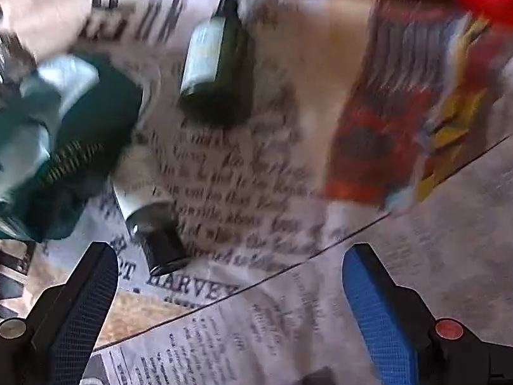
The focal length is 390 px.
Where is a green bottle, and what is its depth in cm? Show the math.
Pixel: (216, 70)
Edge pixels: (185, 58), (252, 65)
Size in pixels = √((252 − 185)² + (65 − 58)²) = 67 px
True size ≈ 3.7 cm
Distance = focal length × true size / size in pixels = 390 × 3.7 / 67 = 21.5 cm
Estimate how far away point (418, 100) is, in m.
0.22
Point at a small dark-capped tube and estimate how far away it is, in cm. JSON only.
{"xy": [149, 216], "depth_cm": 18.8}
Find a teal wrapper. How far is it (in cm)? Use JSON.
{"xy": [47, 140], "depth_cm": 17.8}
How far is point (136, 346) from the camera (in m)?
0.18
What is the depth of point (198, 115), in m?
0.22
